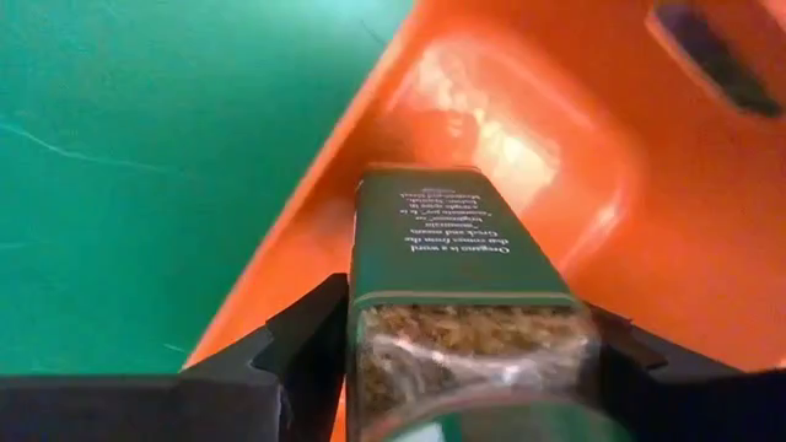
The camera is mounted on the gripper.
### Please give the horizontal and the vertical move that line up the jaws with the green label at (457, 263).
0.1 cm right, then 2.2 cm up

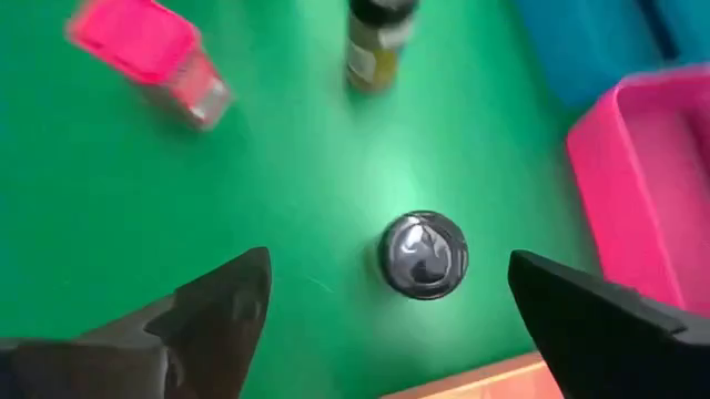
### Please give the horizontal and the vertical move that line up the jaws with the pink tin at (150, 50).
13.5 cm left, then 6.5 cm up

